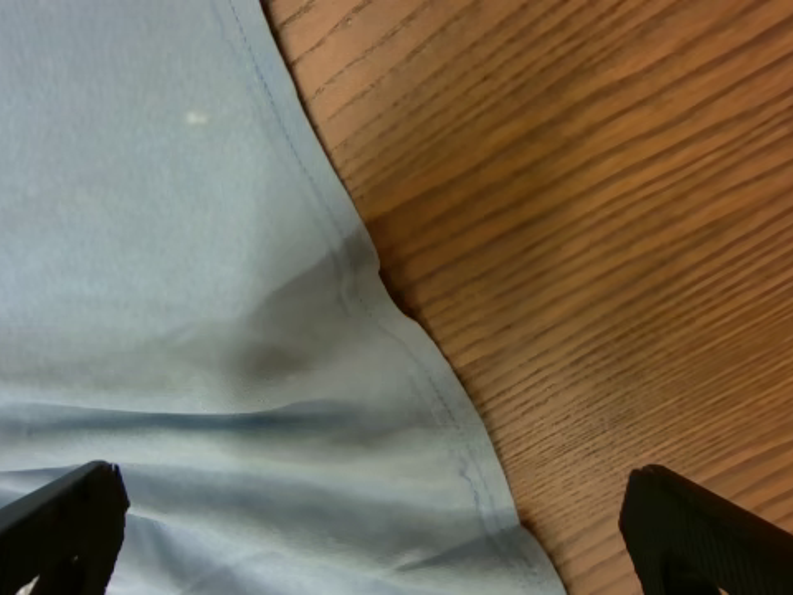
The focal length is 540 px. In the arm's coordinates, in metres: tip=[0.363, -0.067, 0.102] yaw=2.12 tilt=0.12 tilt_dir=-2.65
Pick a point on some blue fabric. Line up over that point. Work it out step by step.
Blue fabric: pixel (123, 308)
Going straight down, the gripper lands at: (373, 299)
Gap right in the image ~ -0.096 m
Gap up in the image ~ -0.006 m
Image right, in the arm's axes = (cos(yaw), sin(yaw)) = (cos(2.12), sin(2.12)) = (-0.522, 0.853)
Image up, in the arm's axes = (-sin(yaw), cos(yaw)) = (-0.853, -0.522)
Move = gap right * image right + gap up * image up = -0.096 * (-0.522, 0.853) + (-0.006) * (-0.853, -0.522) = (0.055, -0.079) m
Goal = tip + move = (0.363, -0.067) + (0.055, -0.079) = (0.418, -0.146) m
Distance to move = sqrt(0.055**2 + (-0.079)**2) = 0.096 m
Lined up before moving (within 0.02 m)? 0.096 >= 0.02, so no
